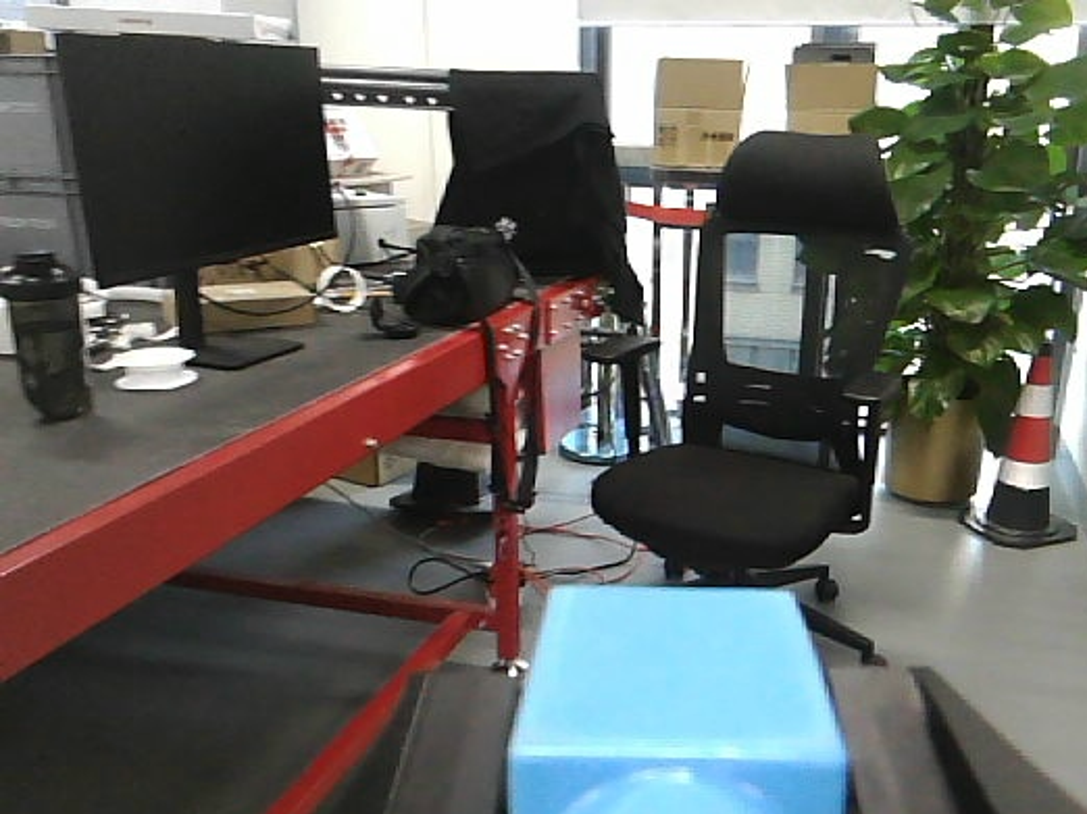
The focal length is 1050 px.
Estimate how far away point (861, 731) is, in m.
0.09
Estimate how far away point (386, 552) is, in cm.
262.5
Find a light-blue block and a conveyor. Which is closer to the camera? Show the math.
Light-blue block: pixel (677, 710), depth: about 9.0 cm
Conveyor: pixel (253, 469), depth: about 129.9 cm
Compare the depths: 9.0 < 129.9
Closer: light-blue block
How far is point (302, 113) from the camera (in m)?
1.75
